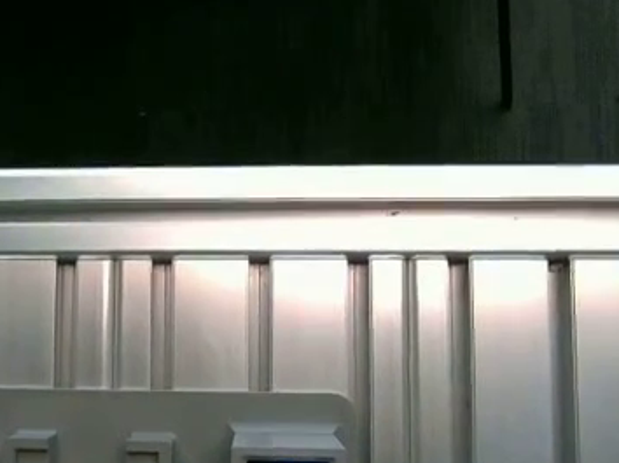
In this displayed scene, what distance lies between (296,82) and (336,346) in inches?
33.05

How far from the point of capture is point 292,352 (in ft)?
0.899

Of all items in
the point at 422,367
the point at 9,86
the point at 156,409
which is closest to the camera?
the point at 156,409

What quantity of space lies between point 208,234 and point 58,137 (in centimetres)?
84.5

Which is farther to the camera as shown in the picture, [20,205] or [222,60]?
[222,60]

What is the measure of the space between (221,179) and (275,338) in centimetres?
6.7

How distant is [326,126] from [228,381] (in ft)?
2.709

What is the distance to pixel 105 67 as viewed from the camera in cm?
105.4

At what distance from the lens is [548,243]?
0.290m

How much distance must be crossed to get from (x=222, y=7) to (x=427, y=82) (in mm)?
332

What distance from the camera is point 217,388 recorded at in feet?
0.881

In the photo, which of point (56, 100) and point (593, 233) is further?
point (56, 100)

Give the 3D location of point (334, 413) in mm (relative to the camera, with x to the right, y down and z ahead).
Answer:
(9, 70, 267)

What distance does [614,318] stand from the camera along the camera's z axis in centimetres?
28.9

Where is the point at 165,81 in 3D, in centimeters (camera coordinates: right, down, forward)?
(-22.2, -22.9, 105.7)

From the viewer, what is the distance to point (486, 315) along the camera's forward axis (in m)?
0.284

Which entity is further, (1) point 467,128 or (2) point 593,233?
(1) point 467,128

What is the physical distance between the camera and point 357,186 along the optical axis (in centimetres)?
28.3

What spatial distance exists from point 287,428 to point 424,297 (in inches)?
2.96

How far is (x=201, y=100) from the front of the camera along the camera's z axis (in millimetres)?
1056

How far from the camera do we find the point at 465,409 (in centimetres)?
28.0

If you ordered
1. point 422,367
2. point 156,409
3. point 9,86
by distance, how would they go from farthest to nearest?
point 9,86
point 422,367
point 156,409

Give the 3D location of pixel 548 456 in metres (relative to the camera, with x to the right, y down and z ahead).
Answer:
(0.093, 0.089, 0.280)
